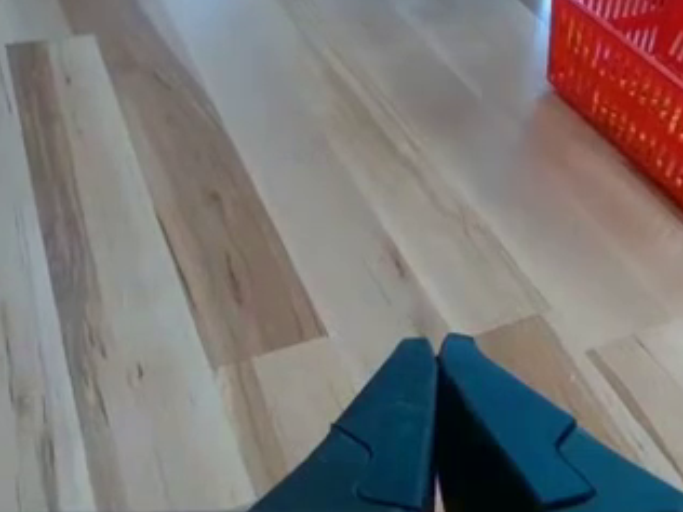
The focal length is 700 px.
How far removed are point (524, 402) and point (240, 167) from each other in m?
0.254

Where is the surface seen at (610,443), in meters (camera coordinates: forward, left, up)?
(0.235, -0.092, -0.064)

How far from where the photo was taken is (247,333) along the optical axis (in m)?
0.256

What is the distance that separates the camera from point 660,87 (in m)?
0.306

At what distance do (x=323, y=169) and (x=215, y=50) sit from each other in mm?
112

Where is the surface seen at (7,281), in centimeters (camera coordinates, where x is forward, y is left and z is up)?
(26.3, 12.2, -0.9)

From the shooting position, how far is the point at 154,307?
26.0cm

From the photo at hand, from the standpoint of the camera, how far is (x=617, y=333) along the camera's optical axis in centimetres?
26.9

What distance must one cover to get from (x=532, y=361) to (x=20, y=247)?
199 mm

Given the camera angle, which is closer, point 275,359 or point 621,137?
point 275,359

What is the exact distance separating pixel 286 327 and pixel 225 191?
79mm

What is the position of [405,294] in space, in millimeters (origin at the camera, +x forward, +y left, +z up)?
(274, -25, -15)

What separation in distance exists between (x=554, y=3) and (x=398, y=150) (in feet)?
0.379

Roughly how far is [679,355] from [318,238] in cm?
14.9

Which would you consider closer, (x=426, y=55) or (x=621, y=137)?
(x=621, y=137)

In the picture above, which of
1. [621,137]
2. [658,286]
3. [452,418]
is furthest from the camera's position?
[621,137]

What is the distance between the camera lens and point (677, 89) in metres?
0.297

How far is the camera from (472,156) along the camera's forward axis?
33.9cm

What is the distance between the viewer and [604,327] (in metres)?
0.271

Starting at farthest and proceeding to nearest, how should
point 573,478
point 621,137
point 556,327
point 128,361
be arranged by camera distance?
point 621,137 > point 556,327 > point 128,361 > point 573,478

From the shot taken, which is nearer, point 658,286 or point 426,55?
point 658,286

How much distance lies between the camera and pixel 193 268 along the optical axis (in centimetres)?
27.5

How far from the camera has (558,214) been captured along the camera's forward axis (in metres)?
0.314
